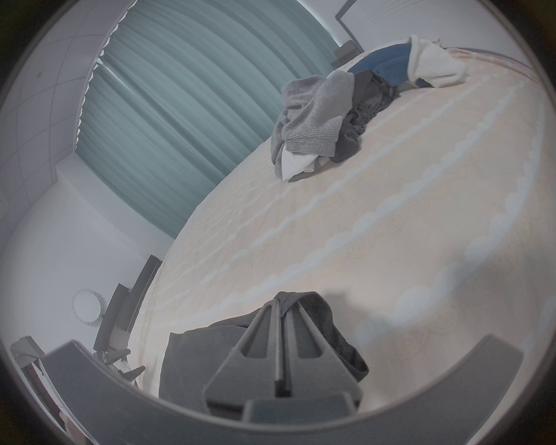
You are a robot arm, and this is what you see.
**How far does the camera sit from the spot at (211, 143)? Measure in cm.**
134.9 cm

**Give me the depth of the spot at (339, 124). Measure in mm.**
173 mm

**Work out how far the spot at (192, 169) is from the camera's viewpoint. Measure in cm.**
153.0 cm

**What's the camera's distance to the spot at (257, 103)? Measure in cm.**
111.7 cm

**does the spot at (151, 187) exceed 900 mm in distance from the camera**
Yes

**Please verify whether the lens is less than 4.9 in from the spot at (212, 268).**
No

